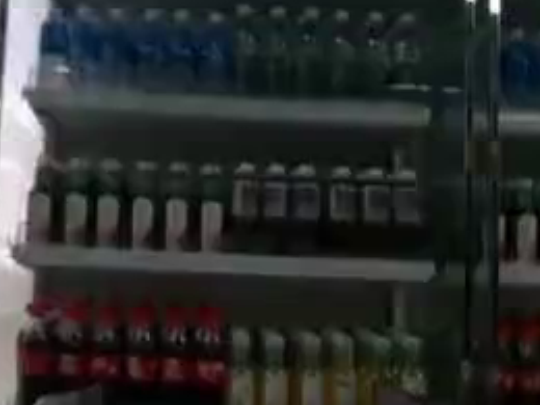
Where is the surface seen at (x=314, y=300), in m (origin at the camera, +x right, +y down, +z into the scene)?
(0.109, 0.252, 1.772)

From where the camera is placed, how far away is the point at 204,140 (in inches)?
67.54

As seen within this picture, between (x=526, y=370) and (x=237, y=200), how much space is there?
27.68 inches

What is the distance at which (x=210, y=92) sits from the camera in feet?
5.10

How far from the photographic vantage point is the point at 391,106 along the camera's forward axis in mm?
1557

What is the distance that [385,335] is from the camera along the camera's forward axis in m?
1.51

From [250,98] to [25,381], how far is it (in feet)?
2.52

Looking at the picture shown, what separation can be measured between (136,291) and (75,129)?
1.400 feet

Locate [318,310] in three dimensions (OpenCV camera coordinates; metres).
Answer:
(0.119, 0.278, 1.768)

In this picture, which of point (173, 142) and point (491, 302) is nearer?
point (491, 302)

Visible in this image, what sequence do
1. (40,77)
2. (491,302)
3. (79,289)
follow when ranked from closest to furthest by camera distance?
1. (491,302)
2. (40,77)
3. (79,289)

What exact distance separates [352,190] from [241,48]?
39.8 centimetres

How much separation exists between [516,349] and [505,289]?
284 millimetres

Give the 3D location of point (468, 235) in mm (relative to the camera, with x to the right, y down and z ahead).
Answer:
(380, 66, 1373)

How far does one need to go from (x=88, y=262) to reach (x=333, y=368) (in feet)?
1.82

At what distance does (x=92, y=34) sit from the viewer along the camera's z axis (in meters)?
1.50

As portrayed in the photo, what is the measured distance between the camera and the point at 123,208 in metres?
1.45

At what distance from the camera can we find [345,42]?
1592mm

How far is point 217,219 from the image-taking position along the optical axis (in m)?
1.46

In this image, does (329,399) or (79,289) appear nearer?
(329,399)

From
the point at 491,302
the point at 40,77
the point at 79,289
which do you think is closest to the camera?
the point at 491,302

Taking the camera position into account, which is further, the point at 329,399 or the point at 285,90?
the point at 285,90

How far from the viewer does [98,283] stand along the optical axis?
1.68 meters
